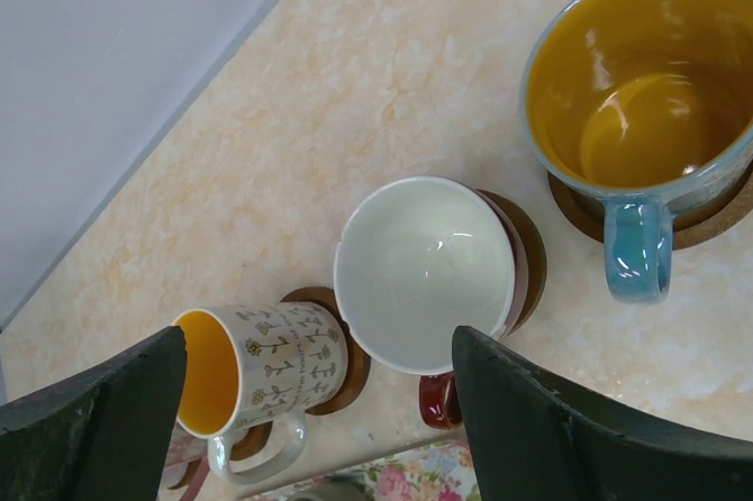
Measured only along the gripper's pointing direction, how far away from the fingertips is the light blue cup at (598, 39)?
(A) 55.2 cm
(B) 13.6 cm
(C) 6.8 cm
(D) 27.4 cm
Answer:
B
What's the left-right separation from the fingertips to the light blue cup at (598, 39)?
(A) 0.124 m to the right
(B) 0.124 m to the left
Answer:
A
